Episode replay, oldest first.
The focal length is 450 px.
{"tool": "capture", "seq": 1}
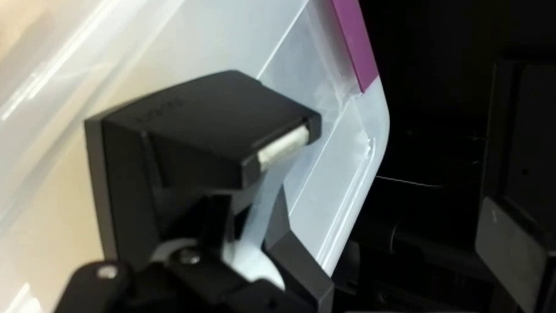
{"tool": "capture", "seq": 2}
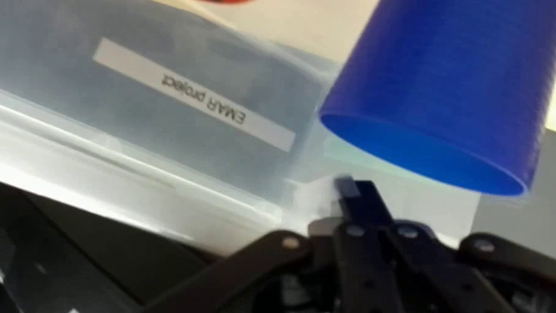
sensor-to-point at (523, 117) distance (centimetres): 15.2
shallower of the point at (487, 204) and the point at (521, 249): point at (521, 249)
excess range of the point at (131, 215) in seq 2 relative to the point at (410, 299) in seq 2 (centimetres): 6.7
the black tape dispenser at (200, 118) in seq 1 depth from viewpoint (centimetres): 15.6
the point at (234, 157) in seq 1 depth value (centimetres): 13.8
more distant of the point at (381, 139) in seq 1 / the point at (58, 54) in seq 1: point at (381, 139) in seq 1
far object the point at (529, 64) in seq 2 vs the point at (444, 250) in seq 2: point at (529, 64) in seq 2
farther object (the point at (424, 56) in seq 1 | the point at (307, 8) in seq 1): point at (424, 56) in seq 1
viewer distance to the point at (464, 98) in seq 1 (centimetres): 61.1
